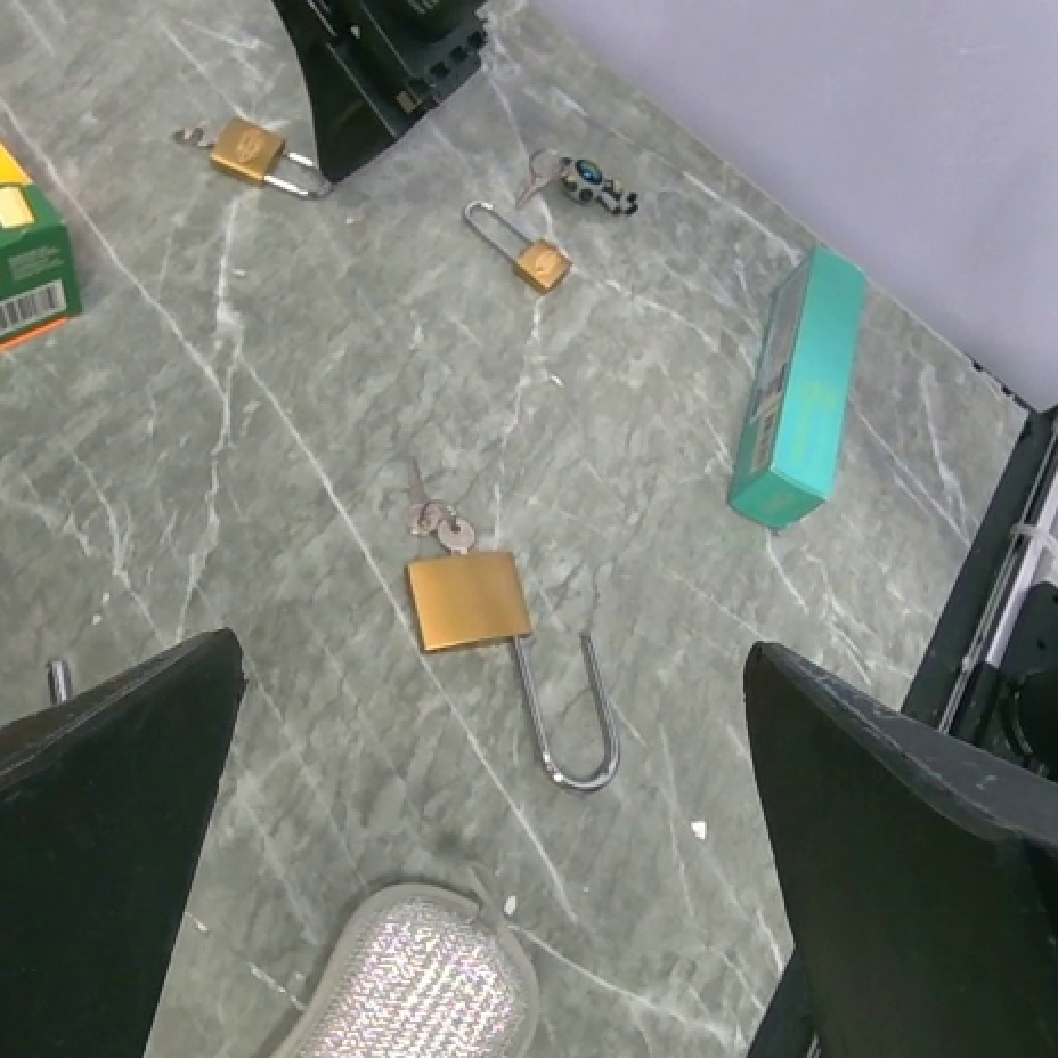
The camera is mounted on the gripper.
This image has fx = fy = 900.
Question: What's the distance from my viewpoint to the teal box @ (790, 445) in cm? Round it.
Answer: 50 cm

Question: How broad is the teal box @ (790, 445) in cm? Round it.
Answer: 6 cm

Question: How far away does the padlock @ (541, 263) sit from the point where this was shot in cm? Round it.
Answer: 54 cm

